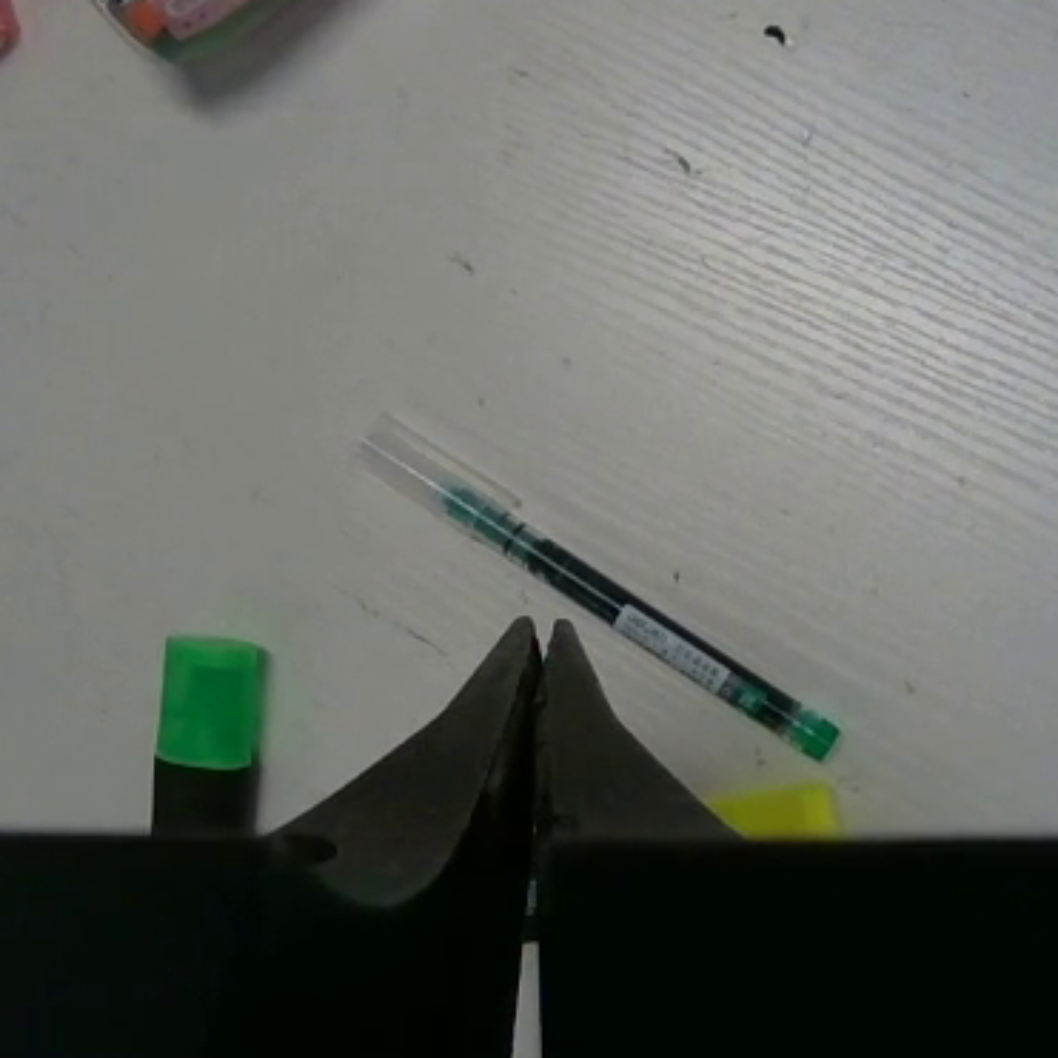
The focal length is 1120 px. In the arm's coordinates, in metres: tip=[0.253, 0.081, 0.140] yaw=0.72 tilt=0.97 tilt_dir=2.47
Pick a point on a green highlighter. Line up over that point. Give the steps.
Green highlighter: pixel (209, 725)
Spot straight below the gripper: (697, 620)
Gap right in the image ≈ -0.126 m
Gap up in the image ≈ -0.029 m
Image right, in the arm's axes = (cos(yaw), sin(yaw)) = (cos(0.72), sin(0.72)) = (0.752, 0.659)
Image up, in the arm's axes = (-sin(yaw), cos(yaw)) = (-0.659, 0.752)
Move = gap right × image right + gap up × image up = -0.126 × (0.752, 0.659) + (-0.029) × (-0.659, 0.752) = (-0.076, -0.105) m
Goal = tip + move = (0.253, 0.081) + (-0.076, -0.105) = (0.177, -0.024) m
Length of the move = √((-0.076)² + (-0.105)²) = 0.130 m
Already lined up (within 0.02 m)? 0.130 ≥ 0.02, so no
